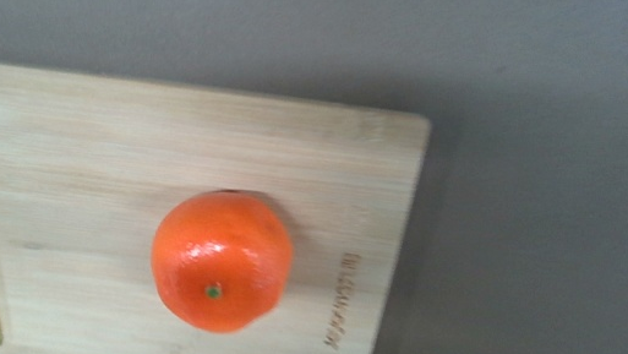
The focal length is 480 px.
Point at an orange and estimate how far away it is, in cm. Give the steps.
Position in the image: (223, 248)
Edge pixels: (160, 297), (280, 222)
Size in pixels = sqrt((280 - 160)^2 + (297 - 222)^2) = 142 px
Physical size ≈ 7.4 cm
Distance from the camera = focal length * physical size / size in pixels = 480 * 7.4 / 142 = 25.0 cm
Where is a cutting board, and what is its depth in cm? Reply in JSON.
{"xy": [81, 161], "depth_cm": 27.2}
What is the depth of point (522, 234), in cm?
29.0
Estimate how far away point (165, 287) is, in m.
0.24
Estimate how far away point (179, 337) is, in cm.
31.5
